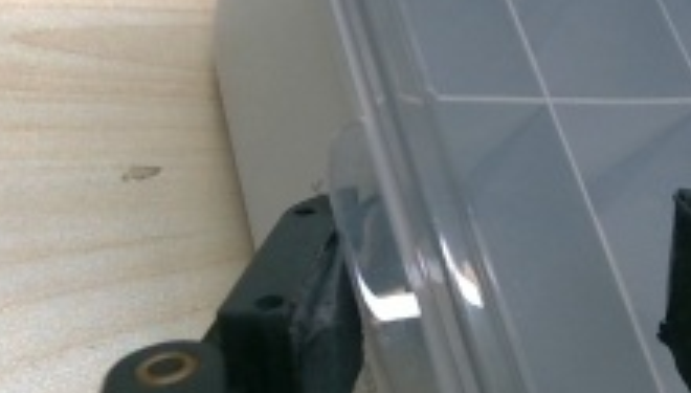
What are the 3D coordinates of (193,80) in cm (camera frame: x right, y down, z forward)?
(-3.9, -3.1, 18.8)

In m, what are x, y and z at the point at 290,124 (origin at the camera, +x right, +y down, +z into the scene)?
(-0.010, -0.013, 0.131)

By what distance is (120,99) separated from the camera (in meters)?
0.179

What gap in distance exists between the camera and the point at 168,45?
0.190 m

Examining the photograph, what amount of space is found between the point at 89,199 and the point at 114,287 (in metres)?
0.021

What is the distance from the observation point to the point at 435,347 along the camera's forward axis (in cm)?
8.7

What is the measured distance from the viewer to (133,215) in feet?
0.549

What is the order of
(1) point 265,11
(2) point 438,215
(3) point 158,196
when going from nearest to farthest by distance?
(2) point 438,215 → (1) point 265,11 → (3) point 158,196

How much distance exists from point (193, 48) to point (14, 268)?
7.2 centimetres

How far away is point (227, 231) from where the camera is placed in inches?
6.84

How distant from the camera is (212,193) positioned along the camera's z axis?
176 millimetres

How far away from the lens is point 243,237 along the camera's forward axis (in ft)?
0.573

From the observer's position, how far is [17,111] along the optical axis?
0.553 ft

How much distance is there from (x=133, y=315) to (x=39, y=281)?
2.0 centimetres

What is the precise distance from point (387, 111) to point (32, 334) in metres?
0.097

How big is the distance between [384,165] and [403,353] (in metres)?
0.024

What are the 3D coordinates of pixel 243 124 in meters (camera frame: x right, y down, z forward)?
(-0.023, -0.017, 0.166)

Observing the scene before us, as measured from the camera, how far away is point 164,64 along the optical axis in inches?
7.37

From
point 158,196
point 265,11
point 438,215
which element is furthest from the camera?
point 158,196

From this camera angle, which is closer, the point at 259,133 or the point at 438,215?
the point at 438,215

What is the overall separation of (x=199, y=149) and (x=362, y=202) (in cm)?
10.5

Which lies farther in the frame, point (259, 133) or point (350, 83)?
point (259, 133)
